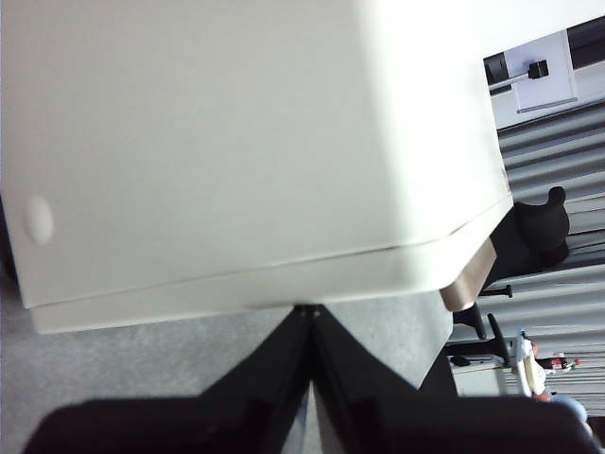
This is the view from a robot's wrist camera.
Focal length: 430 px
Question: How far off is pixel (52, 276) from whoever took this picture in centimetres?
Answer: 16.3

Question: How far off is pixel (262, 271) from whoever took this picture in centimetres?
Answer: 12.1

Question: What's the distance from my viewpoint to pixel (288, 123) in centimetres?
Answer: 11.0

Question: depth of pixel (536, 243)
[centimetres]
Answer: 189.8

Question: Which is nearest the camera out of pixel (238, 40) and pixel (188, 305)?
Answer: pixel (238, 40)

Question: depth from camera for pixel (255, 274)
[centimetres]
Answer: 12.2

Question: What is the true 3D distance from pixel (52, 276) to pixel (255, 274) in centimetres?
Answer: 9.2

